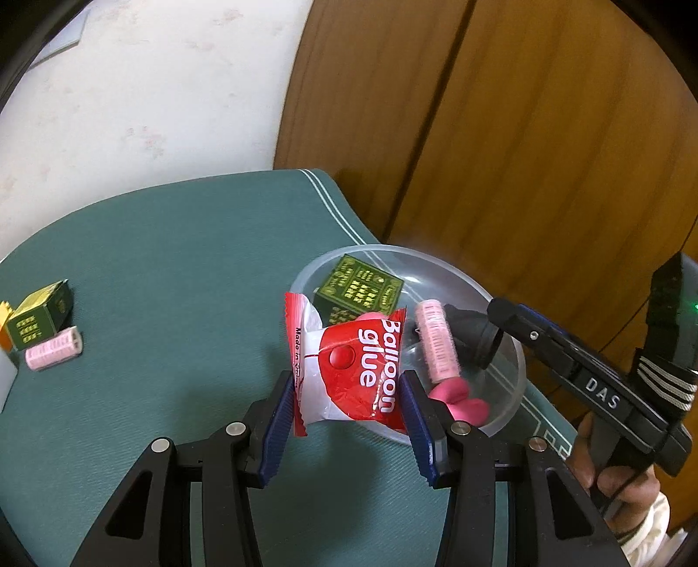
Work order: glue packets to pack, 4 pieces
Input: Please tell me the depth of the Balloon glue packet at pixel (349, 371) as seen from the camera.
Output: 11.1 cm
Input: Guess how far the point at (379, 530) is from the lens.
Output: 13.8 cm
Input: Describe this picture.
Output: A black gripper holds a red and white packet over a clear bowl of small items, with a similar dark gripper held by a hand on the right.
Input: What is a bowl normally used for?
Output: It is normally used to hold food or small items.
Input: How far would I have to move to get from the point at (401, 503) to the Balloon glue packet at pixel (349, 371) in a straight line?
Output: 13.1 cm
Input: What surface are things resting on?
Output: They are resting on a dark green surface with white lines near its edge.
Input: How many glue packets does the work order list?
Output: The work order lists 4 pieces.
